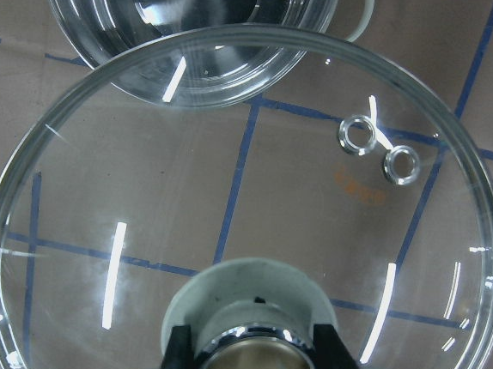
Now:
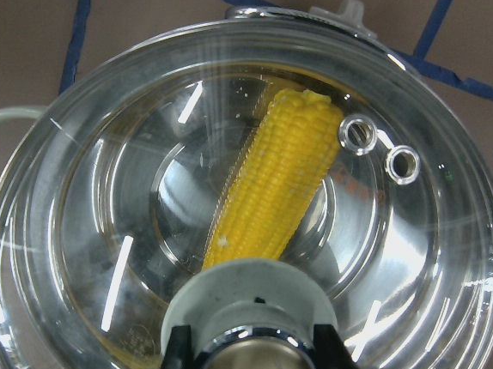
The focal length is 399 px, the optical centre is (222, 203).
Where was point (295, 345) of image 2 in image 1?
moved
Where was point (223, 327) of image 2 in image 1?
moved
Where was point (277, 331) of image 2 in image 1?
moved
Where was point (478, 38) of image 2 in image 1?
out of view
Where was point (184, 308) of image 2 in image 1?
moved
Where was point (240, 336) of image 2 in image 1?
moved
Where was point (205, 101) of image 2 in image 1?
out of view
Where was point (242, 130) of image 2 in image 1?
out of view
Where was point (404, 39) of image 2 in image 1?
out of view
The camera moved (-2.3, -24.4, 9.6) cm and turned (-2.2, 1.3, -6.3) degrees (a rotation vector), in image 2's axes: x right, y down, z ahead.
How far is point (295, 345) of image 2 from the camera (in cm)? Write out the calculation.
In image 1: it moved, so can't triangulate
Depth ≈ 12.7 cm
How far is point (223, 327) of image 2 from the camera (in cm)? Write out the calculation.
In image 1: it moved, so can't triangulate
Depth ≈ 13.1 cm
